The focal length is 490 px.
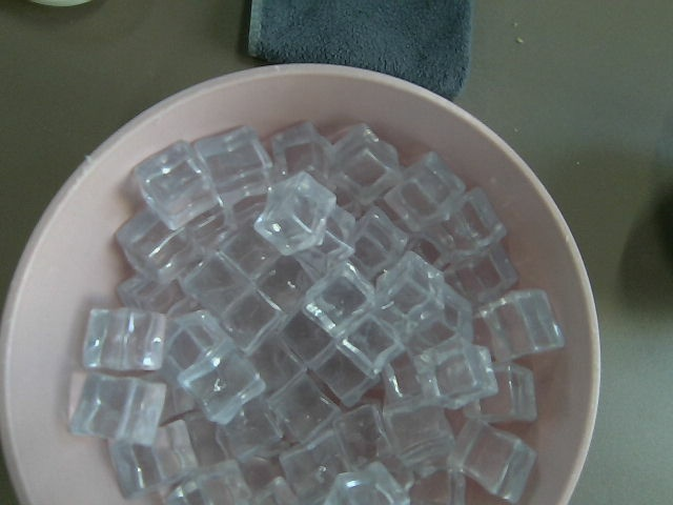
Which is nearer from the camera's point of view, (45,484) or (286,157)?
(45,484)

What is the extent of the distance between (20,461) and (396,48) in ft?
0.81

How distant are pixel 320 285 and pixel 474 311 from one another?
6.4 cm

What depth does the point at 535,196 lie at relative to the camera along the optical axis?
0.586ft

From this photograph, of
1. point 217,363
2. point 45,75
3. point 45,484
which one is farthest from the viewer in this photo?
point 45,75

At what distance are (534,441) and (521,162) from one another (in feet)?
0.35

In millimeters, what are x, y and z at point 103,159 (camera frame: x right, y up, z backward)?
(-71, 28, -148)

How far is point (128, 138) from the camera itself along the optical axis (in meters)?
0.15

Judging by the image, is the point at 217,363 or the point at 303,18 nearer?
the point at 217,363

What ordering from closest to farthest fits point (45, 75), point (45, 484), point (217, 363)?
point (45, 484) → point (217, 363) → point (45, 75)

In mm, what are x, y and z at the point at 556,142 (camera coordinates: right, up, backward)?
(132, 65, -293)

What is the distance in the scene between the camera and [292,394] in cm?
20.2

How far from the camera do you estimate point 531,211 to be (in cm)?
18.3

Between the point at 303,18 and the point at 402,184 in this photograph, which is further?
the point at 303,18

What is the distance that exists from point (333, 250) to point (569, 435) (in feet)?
0.37

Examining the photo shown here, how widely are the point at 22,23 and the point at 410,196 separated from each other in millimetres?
215

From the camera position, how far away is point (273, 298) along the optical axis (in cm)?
19.7

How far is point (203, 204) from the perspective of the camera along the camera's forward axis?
0.18m

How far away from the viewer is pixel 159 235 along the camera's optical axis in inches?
7.22

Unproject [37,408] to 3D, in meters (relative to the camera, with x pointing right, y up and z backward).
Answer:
(-0.095, -0.050, -0.153)

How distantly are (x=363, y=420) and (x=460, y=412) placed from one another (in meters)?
0.04

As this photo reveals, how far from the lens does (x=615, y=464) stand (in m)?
0.28

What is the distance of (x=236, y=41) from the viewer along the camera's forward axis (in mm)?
263
